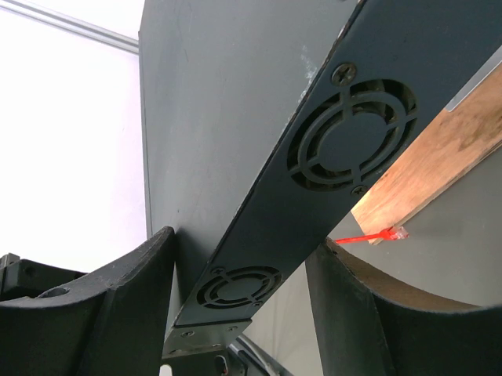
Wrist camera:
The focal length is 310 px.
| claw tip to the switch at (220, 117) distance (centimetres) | 6 |
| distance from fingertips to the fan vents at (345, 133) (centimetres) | 8 |
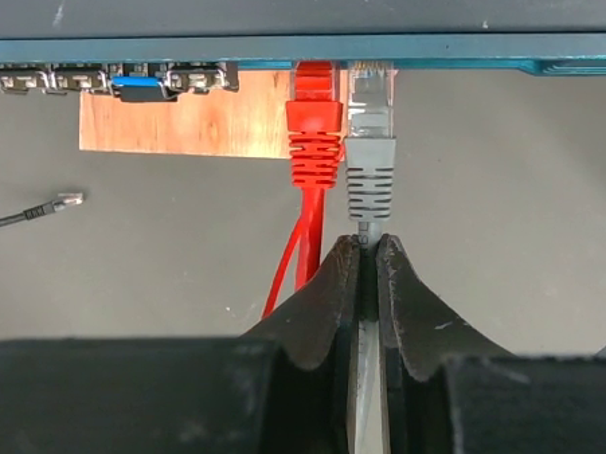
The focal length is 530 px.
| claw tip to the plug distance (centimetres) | 4 |
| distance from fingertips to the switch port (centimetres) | 6 |
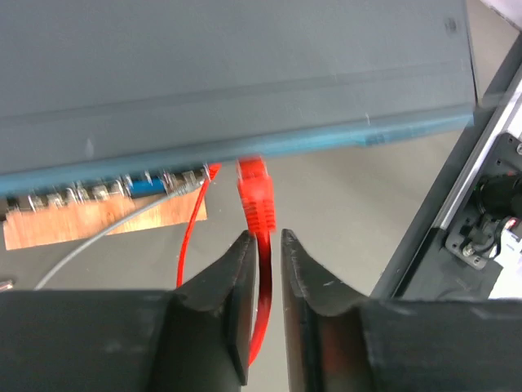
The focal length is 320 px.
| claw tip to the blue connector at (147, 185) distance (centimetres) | 6 |
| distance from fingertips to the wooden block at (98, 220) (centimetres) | 29 |
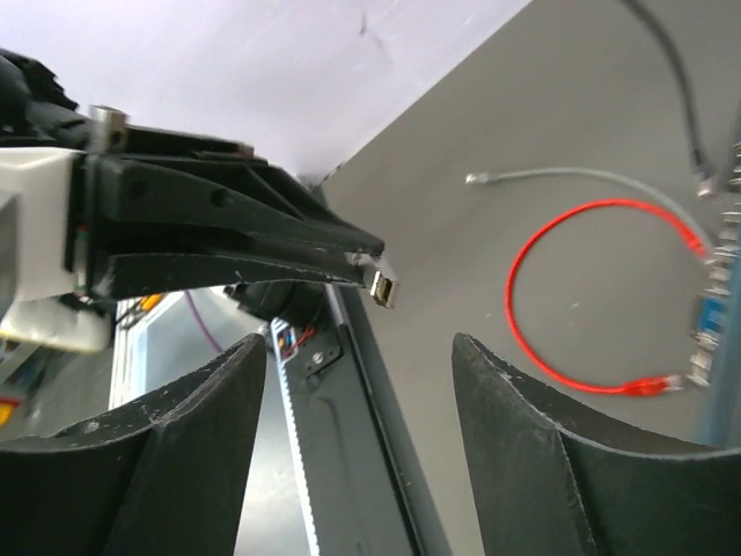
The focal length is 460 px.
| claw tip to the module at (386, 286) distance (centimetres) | 6 |
